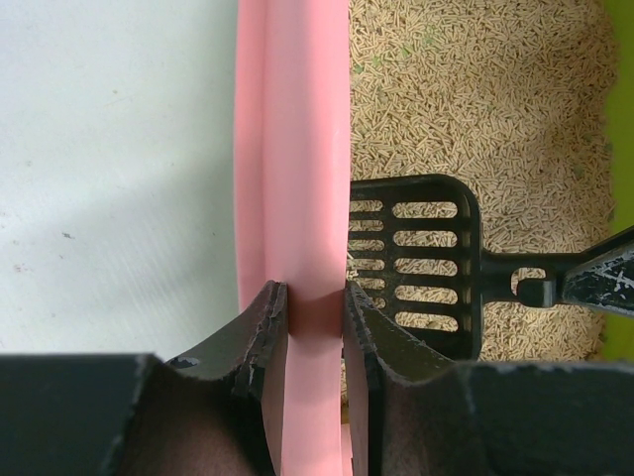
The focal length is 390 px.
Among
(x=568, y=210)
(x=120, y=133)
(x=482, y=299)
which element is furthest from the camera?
(x=568, y=210)

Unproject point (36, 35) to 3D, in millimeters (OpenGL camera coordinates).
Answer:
(-169, 124, -230)

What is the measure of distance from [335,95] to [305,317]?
0.072 metres

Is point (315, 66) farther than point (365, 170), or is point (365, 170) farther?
point (365, 170)

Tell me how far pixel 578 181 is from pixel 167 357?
0.303m

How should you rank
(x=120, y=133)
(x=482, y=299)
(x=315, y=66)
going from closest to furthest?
(x=315, y=66), (x=482, y=299), (x=120, y=133)

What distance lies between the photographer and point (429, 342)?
0.197m

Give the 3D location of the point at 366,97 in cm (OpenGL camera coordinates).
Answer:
(3.2, 9.3, -25.1)

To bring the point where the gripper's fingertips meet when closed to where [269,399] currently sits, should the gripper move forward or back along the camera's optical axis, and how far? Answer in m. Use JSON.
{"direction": "back", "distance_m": 0.070}

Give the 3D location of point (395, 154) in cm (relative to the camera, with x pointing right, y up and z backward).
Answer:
(5.0, 5.6, -24.7)

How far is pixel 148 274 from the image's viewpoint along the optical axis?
0.816 ft

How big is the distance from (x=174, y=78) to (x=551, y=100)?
253mm

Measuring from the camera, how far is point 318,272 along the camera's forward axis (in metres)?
0.128

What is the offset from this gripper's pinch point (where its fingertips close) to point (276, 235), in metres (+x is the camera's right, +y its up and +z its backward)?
(-0.014, 0.020, 0.017)

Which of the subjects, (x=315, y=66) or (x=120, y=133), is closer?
(x=315, y=66)

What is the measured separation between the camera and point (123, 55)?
239 millimetres

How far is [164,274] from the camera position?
0.250 m

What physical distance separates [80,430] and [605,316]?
1.132 ft

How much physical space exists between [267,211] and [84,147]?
17.0 cm

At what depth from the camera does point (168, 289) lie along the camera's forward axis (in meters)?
0.251

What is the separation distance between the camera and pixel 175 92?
24.5cm

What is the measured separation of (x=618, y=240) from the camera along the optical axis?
0.549 feet

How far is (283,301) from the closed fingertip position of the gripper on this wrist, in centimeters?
3.4

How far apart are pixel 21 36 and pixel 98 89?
0.051 meters

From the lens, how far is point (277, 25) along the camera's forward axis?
0.124 m

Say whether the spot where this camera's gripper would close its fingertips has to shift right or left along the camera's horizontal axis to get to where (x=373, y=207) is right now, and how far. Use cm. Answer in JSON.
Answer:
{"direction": "right", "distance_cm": 3.2}

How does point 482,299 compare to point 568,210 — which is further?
point 568,210
